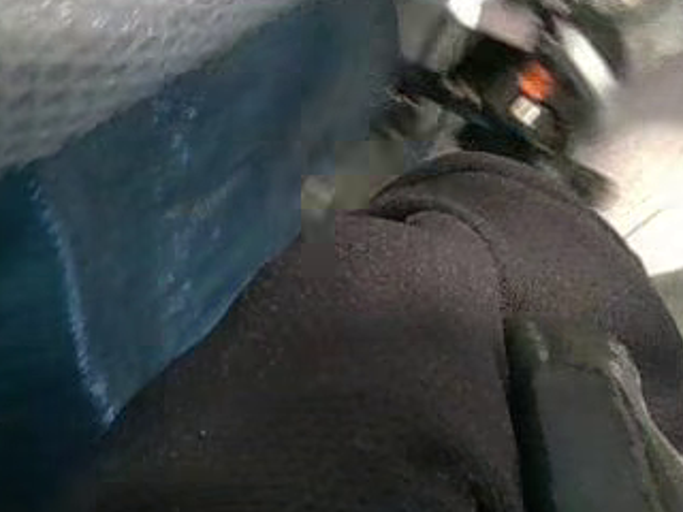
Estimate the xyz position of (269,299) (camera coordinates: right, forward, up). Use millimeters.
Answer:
(-7, 91, -5)

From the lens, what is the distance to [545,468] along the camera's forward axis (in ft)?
0.220

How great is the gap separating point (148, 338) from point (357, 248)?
30.3 centimetres

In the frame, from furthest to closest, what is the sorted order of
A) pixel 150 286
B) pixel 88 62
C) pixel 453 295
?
pixel 150 286, pixel 88 62, pixel 453 295

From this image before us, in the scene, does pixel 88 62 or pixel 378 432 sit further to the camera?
pixel 88 62

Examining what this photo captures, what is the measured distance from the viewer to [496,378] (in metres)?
0.079

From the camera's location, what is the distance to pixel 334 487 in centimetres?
6.3

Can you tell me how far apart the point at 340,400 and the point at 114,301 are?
293 mm

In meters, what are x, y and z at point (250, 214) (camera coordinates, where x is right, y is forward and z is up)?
(-0.041, 0.398, 0.019)

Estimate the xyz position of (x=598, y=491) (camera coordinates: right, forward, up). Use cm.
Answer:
(1.9, 6.4, -1.8)

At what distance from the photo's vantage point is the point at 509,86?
30.9 cm

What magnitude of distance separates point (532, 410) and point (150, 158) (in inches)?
10.30

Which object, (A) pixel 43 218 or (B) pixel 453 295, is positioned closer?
(B) pixel 453 295

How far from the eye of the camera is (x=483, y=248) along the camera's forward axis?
0.359 feet

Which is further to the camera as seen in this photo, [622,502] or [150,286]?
[150,286]

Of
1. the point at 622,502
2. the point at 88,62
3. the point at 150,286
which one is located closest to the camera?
the point at 622,502

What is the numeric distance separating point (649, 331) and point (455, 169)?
0.127 feet

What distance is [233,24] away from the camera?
10.62 inches

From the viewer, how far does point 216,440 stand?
2.76 inches

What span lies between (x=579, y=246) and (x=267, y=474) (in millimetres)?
71

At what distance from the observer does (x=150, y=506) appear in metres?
0.069

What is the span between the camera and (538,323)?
91 mm

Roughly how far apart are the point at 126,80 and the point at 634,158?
11.42 inches
